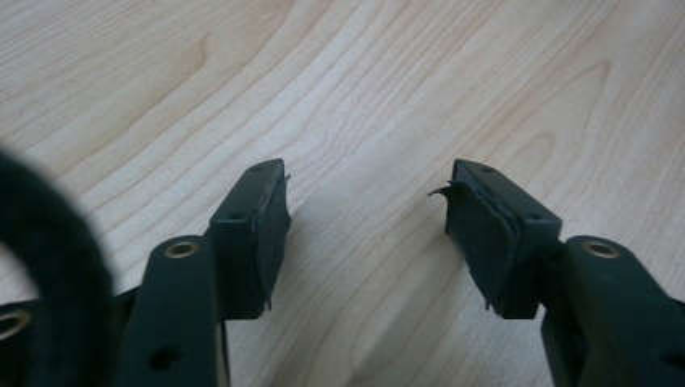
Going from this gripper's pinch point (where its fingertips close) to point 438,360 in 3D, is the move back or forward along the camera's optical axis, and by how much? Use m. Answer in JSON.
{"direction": "back", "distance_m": 0.019}

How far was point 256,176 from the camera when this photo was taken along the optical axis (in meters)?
0.088

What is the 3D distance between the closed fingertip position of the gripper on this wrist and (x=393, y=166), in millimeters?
17

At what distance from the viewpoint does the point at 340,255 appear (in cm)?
10.7

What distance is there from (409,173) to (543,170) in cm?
4.7

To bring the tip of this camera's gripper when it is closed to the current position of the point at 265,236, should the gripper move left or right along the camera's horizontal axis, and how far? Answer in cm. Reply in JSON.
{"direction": "left", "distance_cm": 2.7}

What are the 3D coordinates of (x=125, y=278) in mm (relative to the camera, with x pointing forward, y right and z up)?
(102, -64, -25)

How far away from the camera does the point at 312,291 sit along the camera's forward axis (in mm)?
102

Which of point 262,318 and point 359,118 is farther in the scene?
point 359,118

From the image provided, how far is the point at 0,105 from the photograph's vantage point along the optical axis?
136 mm

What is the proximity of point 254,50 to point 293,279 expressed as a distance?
101mm

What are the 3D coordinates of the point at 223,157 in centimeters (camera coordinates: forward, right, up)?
(12.4, -4.2, 1.3)

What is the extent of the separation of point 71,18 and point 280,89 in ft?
0.359

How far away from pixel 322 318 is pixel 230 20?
0.137 metres

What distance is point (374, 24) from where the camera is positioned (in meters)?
0.157

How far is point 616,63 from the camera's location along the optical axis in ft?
0.475

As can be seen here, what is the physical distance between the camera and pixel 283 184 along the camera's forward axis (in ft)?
0.312

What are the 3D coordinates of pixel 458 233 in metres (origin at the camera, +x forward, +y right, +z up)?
(0.101, 0.033, -0.011)

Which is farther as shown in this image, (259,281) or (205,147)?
(205,147)

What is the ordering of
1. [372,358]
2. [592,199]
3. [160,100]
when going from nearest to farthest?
[372,358], [592,199], [160,100]

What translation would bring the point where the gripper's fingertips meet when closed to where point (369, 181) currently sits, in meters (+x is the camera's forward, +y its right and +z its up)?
(0.008, -0.001, 0.006)

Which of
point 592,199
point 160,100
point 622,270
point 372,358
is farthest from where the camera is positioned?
point 160,100

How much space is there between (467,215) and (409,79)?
0.074 metres

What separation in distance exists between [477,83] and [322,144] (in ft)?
0.225

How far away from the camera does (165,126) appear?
0.430 ft

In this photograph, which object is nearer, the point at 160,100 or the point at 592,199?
the point at 592,199

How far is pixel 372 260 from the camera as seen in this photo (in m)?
0.106
